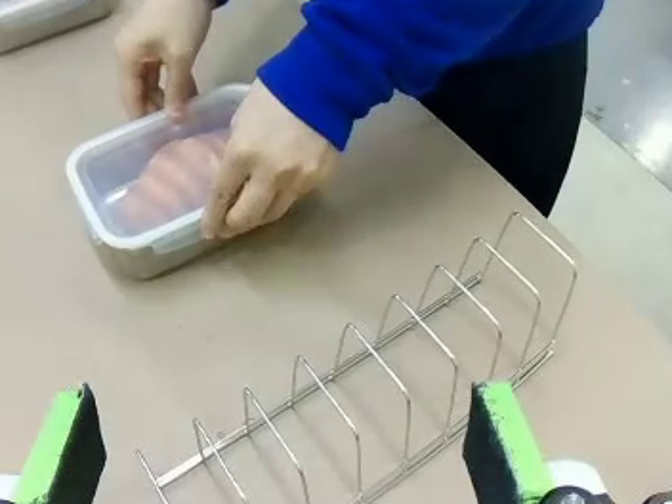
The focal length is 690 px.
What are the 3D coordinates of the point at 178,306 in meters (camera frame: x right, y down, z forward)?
(-0.124, 0.044, 0.541)

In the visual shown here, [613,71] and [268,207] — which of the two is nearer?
[268,207]

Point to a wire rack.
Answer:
(373,382)

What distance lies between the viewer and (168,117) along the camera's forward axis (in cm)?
60.2

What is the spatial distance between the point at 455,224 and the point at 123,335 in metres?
0.293

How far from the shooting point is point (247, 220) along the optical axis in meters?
0.528

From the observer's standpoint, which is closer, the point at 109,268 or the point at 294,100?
the point at 294,100

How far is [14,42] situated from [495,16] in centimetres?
56.9

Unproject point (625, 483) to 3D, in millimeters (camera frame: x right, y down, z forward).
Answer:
(211, 168, 454)

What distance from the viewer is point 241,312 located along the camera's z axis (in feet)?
1.768

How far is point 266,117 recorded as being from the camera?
1.620 feet

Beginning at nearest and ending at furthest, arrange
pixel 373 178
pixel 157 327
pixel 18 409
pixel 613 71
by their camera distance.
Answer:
pixel 18 409, pixel 157 327, pixel 373 178, pixel 613 71

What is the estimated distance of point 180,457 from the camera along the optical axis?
46.5 centimetres

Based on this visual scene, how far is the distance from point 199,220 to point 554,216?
1.405m

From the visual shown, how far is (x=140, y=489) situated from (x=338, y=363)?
6.72 inches

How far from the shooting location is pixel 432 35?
471mm

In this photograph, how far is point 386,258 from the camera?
0.575 metres

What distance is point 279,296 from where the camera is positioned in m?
0.550
